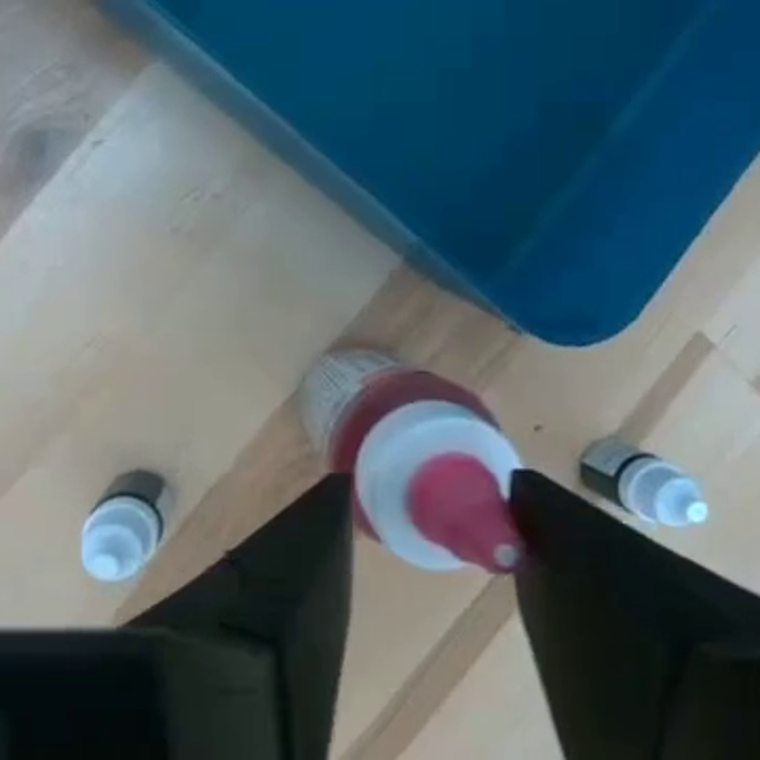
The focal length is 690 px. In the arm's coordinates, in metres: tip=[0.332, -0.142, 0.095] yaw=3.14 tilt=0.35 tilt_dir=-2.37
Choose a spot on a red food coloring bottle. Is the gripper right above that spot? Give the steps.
Red food coloring bottle: pixel (402, 433)
Where the gripper would land: (437, 505)
Error right in the picture ~ -0.004 m
Error up in the picture ~ 0.010 m
Picture right, in the arm's axes = (cos(yaw), sin(yaw)) = (cos(3.14), sin(3.14)) = (-1.000, 0.002)
Picture up, in the arm's axes = (-sin(yaw), cos(yaw)) = (-0.002, -1.000)
Move = error right * picture right + error up * picture up = -0.004 * (-1.000, 0.002) + 0.010 * (-0.002, -1.000) = (0.004, -0.010) m
Goal = tip + move = (0.332, -0.142) + (0.004, -0.010) = (0.336, -0.152) m
Distance to move = sqrt(0.004**2 + (-0.010)**2) = 0.011 m
Lined up (within 0.02 m)? 0.011 < 0.02, so yes
